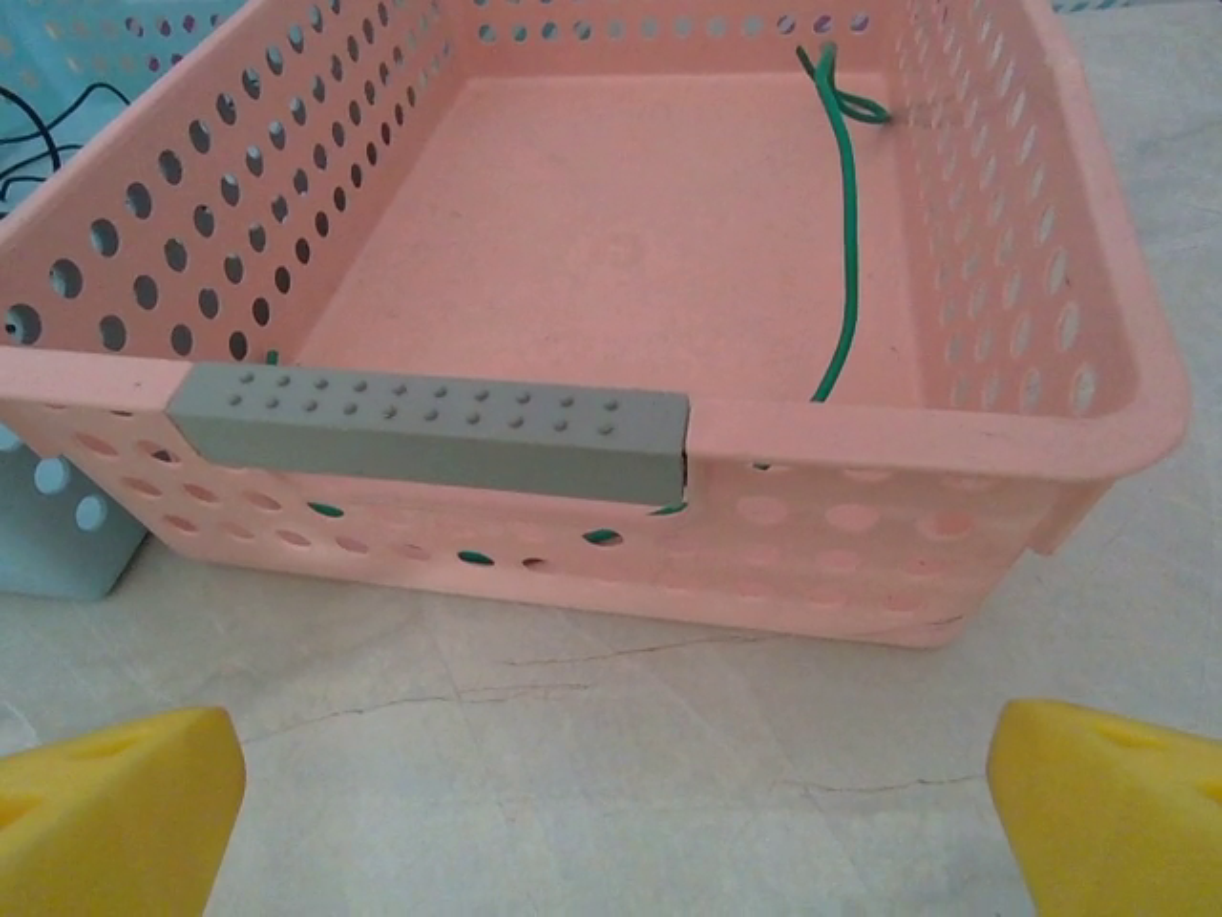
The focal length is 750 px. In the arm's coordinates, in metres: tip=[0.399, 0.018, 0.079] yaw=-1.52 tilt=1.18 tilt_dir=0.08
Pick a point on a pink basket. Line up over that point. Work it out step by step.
Pink basket: pixel (579, 199)
Where the gripper would land: (643, 871)
Gap right in the image ≈ -0.015 m
Gap up in the image ≈ 0.224 m
Image right, in the arm's axes = (cos(yaw), sin(yaw)) = (cos(-1.52), sin(-1.52)) = (0.051, -0.999)
Image up, in the arm's axes = (-sin(yaw), cos(yaw)) = (0.999, 0.051)
Move = gap right * image right + gap up * image up = -0.015 * (0.051, -0.999) + 0.224 * (0.999, 0.051) = (0.223, 0.026) m
New position = tip + move = (0.399, 0.018) + (0.223, 0.026) = (0.622, 0.044) m
Distance to move = sqrt(0.223^2 + 0.026^2) = 0.225 m
Lined up before the move (within 0.02 m)? 0.225 >= 0.02, so no
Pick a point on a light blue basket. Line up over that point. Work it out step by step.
Light blue basket: pixel (69, 539)
Where the gripper would land: (643, 871)
Gap right in the image ≈ -0.133 m
Gap up in the image ≈ 0.069 m
Image right, in the arm's axes = (cos(yaw), sin(yaw)) = (cos(-1.52), sin(-1.52)) = (0.051, -0.999)
Image up, in the arm's axes = (-sin(yaw), cos(yaw)) = (0.999, 0.051)
Move = gap right * image right + gap up * image up = -0.133 * (0.051, -0.999) + 0.069 * (0.999, 0.051) = (0.062, 0.136) m
New position = tip + move = (0.399, 0.018) + (0.062, 0.136) = (0.461, 0.154) m
Distance to move = sqrt(0.062^2 + 0.136^2) = 0.149 m
Lined up before the move (within 0.02 m)? 0.149 >= 0.02, so no
